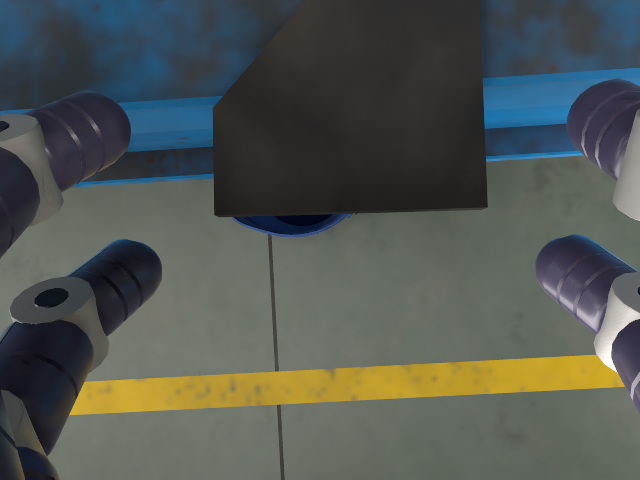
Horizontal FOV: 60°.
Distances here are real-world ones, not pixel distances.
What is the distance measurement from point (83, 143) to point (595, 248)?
0.178 m

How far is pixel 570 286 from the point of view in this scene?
19.4 centimetres

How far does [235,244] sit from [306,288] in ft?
0.597

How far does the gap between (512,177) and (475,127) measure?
1.000 m

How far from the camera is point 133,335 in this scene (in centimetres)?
119.7

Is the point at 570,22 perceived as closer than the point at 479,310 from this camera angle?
Yes

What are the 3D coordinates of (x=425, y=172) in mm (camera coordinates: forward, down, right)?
(252, -31, 48)

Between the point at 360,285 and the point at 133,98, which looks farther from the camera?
the point at 360,285

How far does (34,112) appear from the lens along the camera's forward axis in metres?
0.164

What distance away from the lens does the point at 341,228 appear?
1194 mm

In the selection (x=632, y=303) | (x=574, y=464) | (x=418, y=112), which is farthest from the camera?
(x=574, y=464)

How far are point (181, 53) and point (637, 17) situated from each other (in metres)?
0.220

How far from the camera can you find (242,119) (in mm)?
255

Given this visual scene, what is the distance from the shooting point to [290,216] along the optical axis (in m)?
1.195

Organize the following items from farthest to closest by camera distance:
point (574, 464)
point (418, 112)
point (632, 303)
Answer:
point (574, 464)
point (418, 112)
point (632, 303)

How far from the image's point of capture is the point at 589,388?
3.807 ft

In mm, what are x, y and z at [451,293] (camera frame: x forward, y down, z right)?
(1180, 115, 282)

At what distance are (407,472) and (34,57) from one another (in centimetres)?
111.4

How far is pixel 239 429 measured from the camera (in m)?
1.180

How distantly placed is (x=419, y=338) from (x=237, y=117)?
0.992 metres

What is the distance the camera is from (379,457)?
116.8 cm

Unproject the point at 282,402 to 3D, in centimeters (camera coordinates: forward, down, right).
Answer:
(117.9, 34.8, -8.0)
